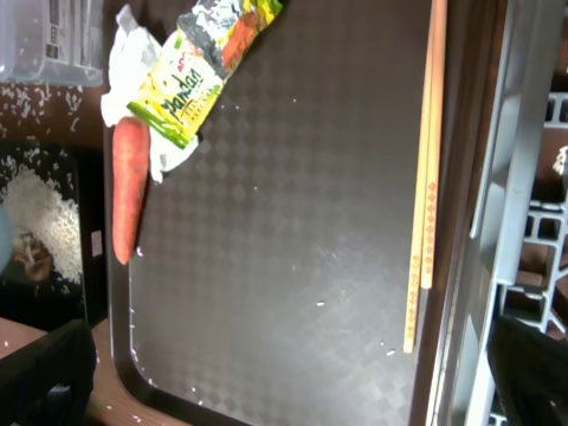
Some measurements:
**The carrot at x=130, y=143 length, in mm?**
I'd put the carrot at x=130, y=143 at 126 mm.

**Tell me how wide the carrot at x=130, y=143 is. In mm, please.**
Around 25 mm across.

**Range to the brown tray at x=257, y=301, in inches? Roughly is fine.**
The camera is 13 in from the brown tray at x=257, y=301.

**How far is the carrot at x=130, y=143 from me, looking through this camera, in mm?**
The depth is 315 mm.

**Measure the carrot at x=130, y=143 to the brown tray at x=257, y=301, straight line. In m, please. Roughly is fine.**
About 0.17 m.

